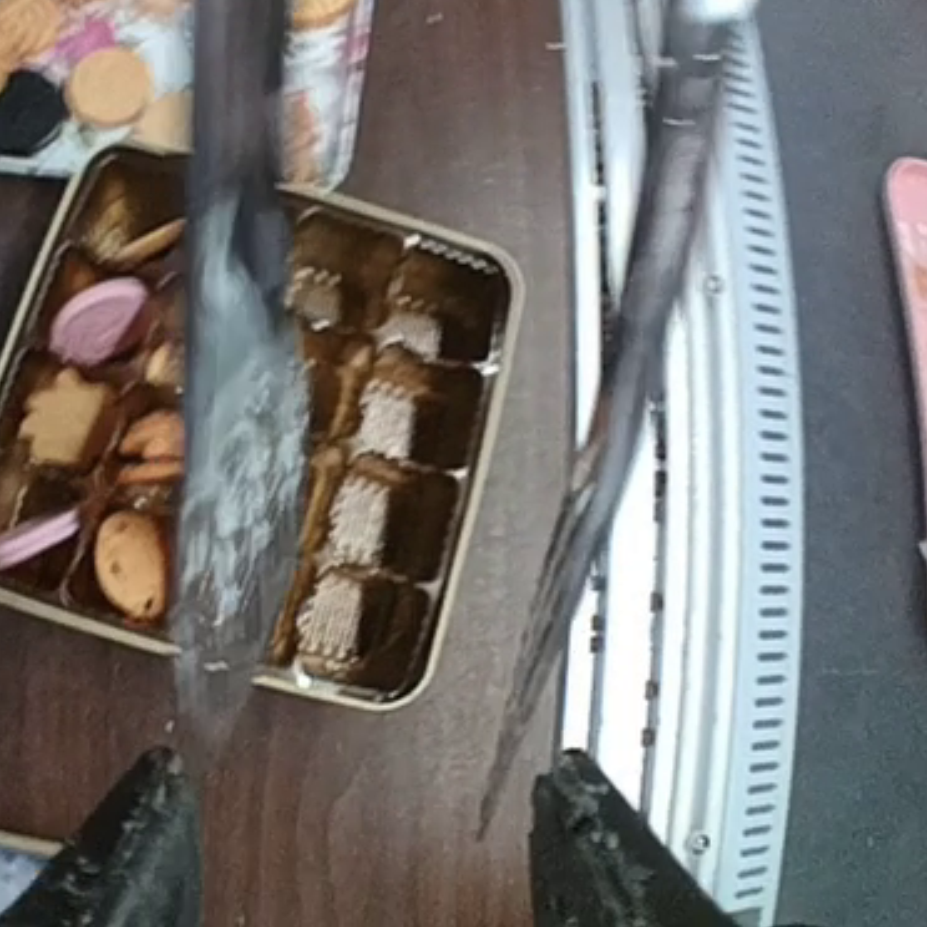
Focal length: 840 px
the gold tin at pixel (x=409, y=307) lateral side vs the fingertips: right
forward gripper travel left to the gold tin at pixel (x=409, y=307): 27.3 centimeters
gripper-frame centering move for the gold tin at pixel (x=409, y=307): 1.9 centimeters right and 4.2 centimeters down
